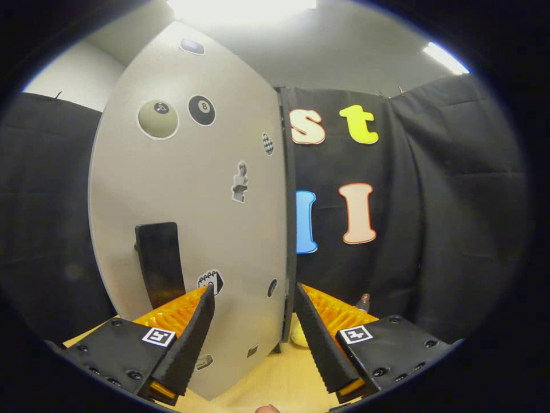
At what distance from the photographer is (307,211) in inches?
41.92

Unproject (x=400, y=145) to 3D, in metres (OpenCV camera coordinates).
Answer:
(0.843, -0.463, 0.980)

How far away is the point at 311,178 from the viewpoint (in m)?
1.093

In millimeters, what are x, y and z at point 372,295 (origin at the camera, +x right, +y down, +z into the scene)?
(644, 636, 966)

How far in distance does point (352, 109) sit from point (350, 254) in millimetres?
1104

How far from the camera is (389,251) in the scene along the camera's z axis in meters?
0.974

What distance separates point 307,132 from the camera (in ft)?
3.665

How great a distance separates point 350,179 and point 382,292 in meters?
0.856

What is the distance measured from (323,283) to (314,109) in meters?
1.305

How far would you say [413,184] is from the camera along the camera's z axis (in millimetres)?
954

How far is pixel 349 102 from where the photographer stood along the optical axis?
1079 millimetres

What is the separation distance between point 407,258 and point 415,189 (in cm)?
49.9

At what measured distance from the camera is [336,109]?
1.095 m

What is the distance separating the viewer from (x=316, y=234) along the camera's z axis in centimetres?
106.8

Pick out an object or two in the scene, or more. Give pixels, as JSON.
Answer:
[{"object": "person", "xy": [267, 408]}, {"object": "shoe cabinet door", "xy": [205, 189]}, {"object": "black handle", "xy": [160, 264]}]
